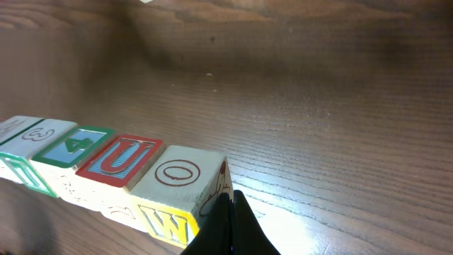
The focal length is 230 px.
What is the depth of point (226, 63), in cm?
22.3
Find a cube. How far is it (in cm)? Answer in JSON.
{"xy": [177, 191], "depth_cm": 8.7}
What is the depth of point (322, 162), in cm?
19.3
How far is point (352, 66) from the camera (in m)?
0.183
